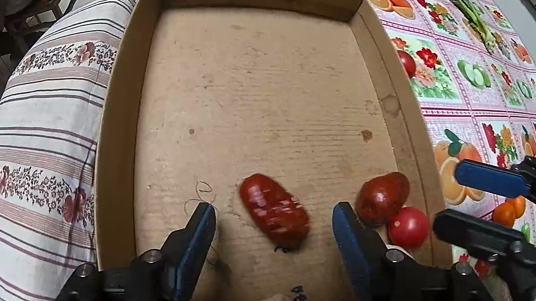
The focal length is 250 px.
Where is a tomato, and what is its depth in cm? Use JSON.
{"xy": [407, 229], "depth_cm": 14.2}
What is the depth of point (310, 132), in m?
0.175
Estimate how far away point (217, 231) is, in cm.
13.7
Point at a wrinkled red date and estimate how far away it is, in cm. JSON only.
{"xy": [275, 210], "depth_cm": 12.5}
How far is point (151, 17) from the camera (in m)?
0.171
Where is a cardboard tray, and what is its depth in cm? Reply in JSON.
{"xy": [239, 74], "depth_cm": 18.1}
